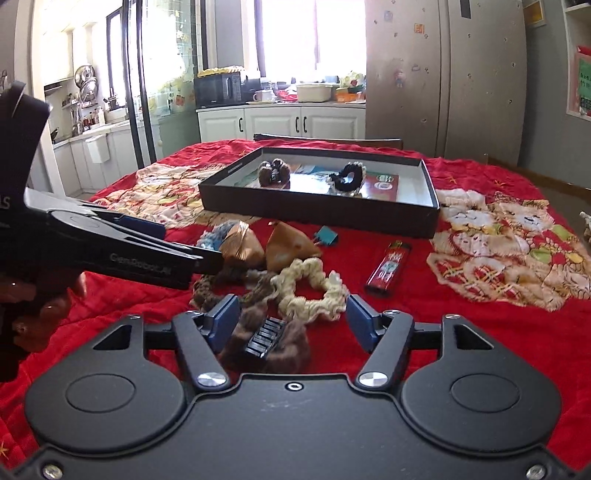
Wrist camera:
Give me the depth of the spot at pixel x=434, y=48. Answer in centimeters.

The distance from the camera to the spot at pixel x=434, y=48 is 101.9 cm.

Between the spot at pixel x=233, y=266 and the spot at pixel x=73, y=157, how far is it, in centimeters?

Going straight from the spot at pixel x=73, y=157 to the spot at pixel x=233, y=266 covers 386.3 cm.

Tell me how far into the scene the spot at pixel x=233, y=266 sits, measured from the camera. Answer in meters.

In camera coordinates, the spot at pixel x=233, y=266 has a depth of 0.246 m.

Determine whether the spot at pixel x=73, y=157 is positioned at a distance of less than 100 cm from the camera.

nope

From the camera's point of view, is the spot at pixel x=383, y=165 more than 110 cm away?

nope

